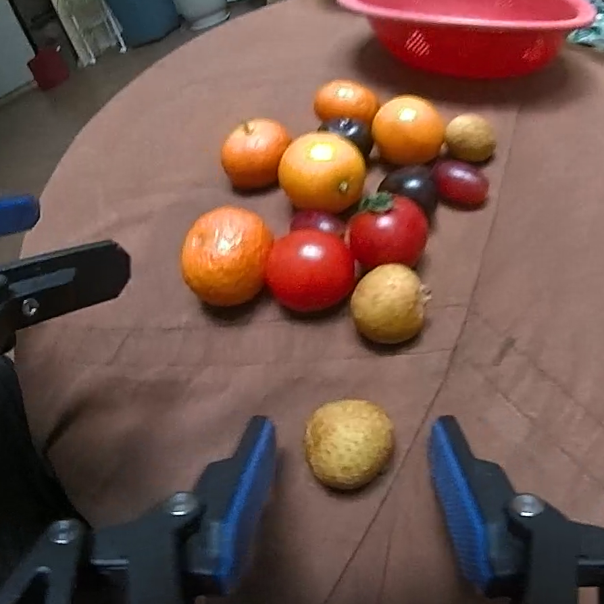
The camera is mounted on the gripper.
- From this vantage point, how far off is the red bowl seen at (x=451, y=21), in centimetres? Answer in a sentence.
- Seen from the camera, the red bowl seen at (x=451, y=21) lies at a depth of 18.9 centimetres.
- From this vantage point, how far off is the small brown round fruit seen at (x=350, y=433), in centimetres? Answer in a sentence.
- Seen from the camera, the small brown round fruit seen at (x=350, y=433) lies at a depth of 12.1 centimetres.
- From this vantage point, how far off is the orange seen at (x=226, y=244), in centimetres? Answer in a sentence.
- Seen from the camera, the orange seen at (x=226, y=244) lies at a depth of 15.5 centimetres.
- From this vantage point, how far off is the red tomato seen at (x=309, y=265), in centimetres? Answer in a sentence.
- Seen from the camera, the red tomato seen at (x=309, y=265) lies at a depth of 15.2 centimetres.
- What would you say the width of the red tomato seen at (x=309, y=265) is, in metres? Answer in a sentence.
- The true width of the red tomato seen at (x=309, y=265) is 0.035 metres.
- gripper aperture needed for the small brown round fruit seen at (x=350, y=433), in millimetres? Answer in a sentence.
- The real width of the small brown round fruit seen at (x=350, y=433) is roughly 28 millimetres.
